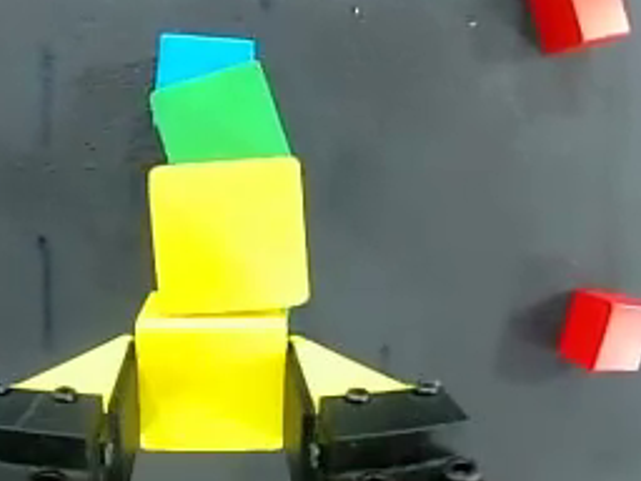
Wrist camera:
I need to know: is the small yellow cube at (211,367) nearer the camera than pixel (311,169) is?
Yes.

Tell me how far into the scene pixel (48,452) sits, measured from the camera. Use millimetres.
66 millimetres.

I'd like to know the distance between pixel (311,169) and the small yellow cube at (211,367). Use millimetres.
106 millimetres.

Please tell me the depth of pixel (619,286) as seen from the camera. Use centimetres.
22.7 centimetres.

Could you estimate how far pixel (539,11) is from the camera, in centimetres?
19.9 centimetres.

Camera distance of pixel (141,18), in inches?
6.9 inches.

